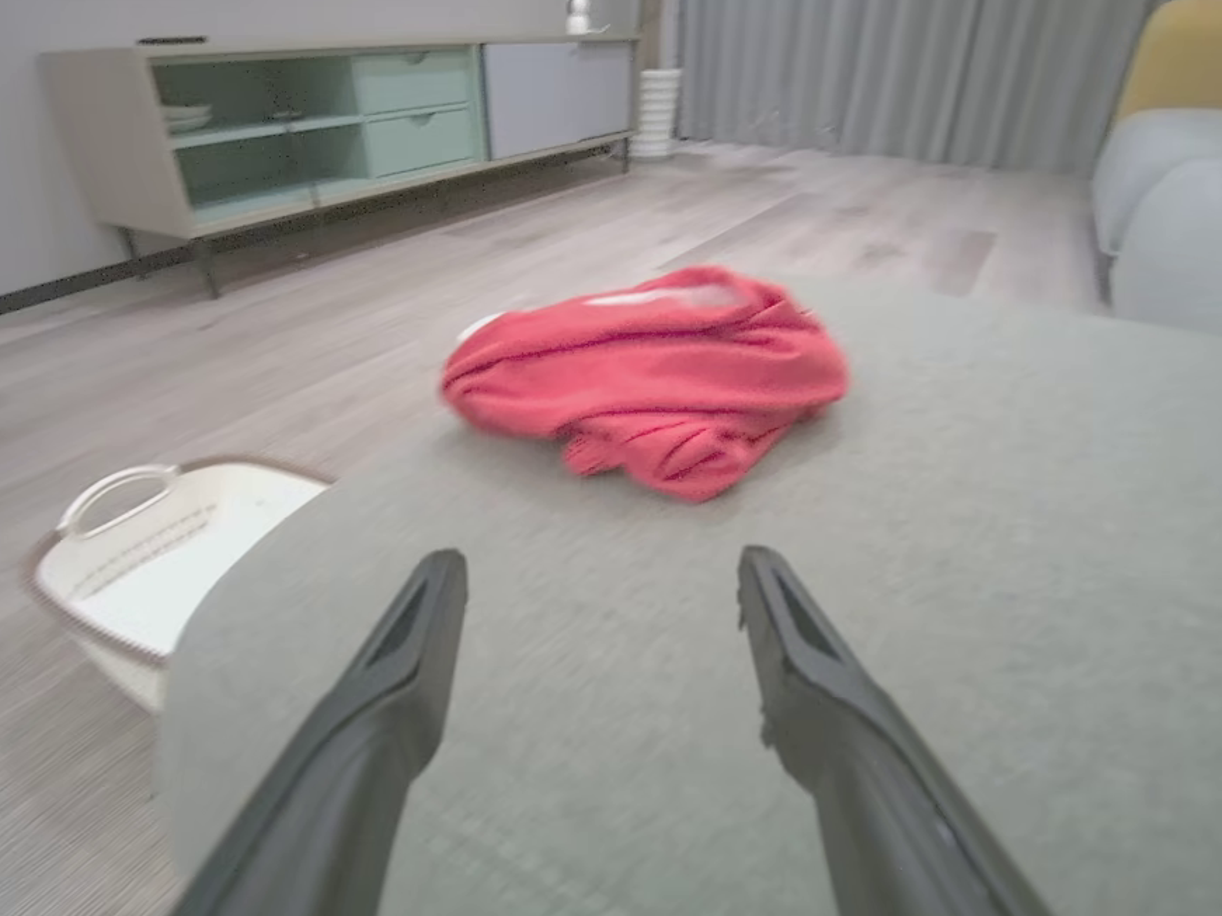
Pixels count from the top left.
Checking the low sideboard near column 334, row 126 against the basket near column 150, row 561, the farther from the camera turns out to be the low sideboard.
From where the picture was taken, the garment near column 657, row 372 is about 26.4 cm away.
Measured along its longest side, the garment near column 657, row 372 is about 14.3 cm.
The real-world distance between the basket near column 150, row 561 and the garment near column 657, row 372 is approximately 63.6 cm.
